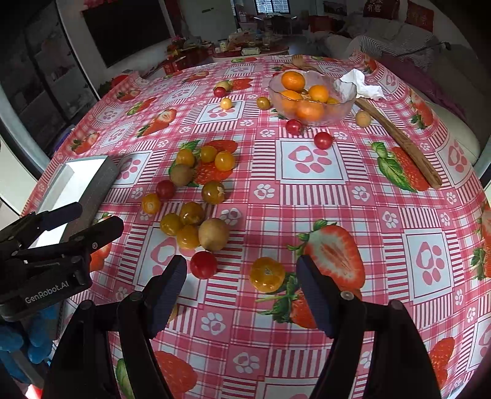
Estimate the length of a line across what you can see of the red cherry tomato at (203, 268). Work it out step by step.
Actual size ≈ 2.2 cm
Edge pixels: (203, 250), (203, 279)
Size in pixels = 279 - 250 = 29 px
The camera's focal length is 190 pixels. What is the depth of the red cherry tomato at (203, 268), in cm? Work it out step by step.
Distance from the camera = focal length * actual size / size in pixels = 190 * 2.2 / 29 = 14.4 cm
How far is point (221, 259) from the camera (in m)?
0.150
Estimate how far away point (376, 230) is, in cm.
13.6
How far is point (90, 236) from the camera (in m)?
0.100
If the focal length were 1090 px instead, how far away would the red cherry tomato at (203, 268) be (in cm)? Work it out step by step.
Distance from the camera = focal length * actual size / size in pixels = 1090 * 2.2 / 29 = 82.7 cm
